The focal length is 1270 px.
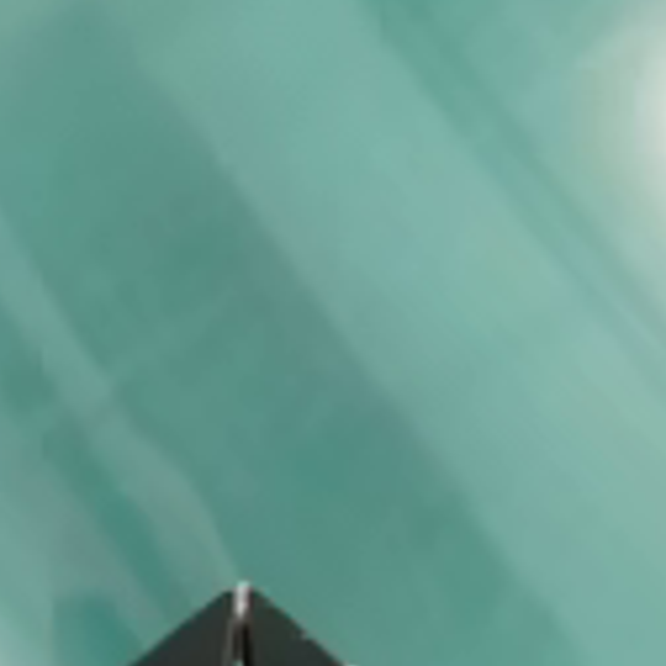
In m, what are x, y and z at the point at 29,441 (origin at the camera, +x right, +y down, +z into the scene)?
(-0.116, 0.041, 0.478)

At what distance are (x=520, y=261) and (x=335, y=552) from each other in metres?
0.144

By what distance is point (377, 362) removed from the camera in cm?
50.7

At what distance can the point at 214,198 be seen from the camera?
20.38 inches

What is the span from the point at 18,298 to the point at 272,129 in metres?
0.126

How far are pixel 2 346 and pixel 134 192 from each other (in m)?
0.082

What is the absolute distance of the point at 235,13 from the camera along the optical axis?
1.781 ft

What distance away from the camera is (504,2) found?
1.852 ft

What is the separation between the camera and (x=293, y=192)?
1.717ft

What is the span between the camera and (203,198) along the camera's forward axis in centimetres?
51.7

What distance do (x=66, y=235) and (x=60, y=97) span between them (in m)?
0.060

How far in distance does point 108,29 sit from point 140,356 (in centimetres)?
14.2

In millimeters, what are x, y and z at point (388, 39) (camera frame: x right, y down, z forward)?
(23, -124, 550)

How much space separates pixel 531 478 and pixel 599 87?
0.576ft

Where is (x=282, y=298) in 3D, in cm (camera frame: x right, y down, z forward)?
(-2.0, -1.4, 50.9)

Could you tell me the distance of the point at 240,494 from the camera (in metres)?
0.483

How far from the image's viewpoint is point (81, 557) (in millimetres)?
469

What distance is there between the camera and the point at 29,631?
45.9cm
